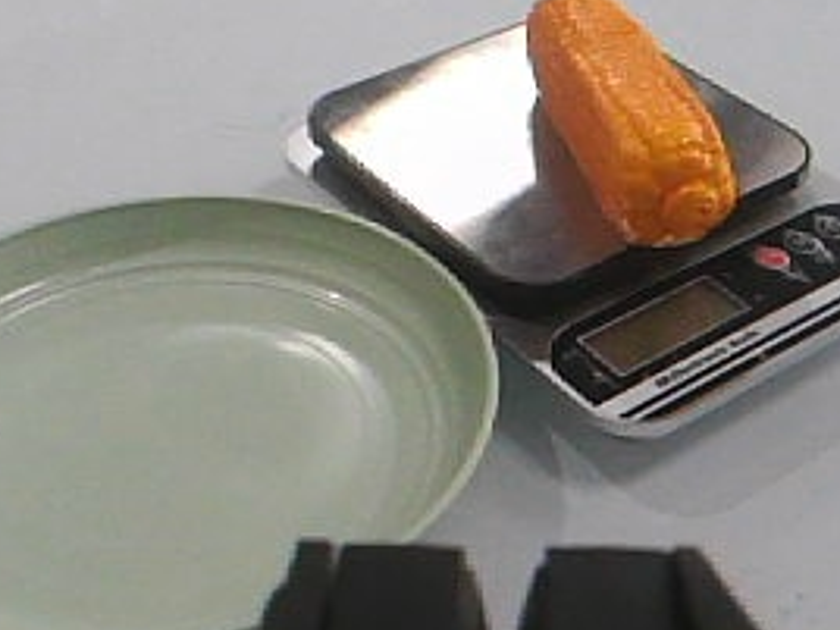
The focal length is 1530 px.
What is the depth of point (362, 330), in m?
0.49
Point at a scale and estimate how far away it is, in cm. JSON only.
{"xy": [434, 145], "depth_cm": 53.3}
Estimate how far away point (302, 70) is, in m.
0.65
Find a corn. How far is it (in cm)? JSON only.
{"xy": [644, 142], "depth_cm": 46.6}
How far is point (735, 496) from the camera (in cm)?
45.0
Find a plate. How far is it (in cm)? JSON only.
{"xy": [73, 456], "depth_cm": 45.4}
